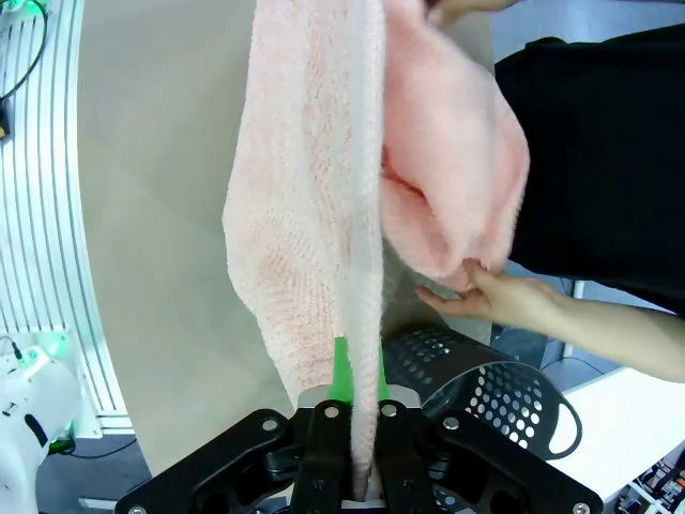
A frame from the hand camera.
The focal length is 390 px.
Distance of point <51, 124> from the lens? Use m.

Point <51, 124> sits about 0.499 metres away.

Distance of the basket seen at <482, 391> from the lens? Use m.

The basket seen at <482, 391> sits about 0.578 metres away.

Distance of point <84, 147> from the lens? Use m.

Point <84, 147> sits about 0.411 metres away.

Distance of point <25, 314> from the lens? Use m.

Point <25, 314> sits about 0.550 metres away.

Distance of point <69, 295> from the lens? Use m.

Point <69, 295> sits about 0.568 metres away.

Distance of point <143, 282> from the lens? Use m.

Point <143, 282> sits about 0.470 metres away.

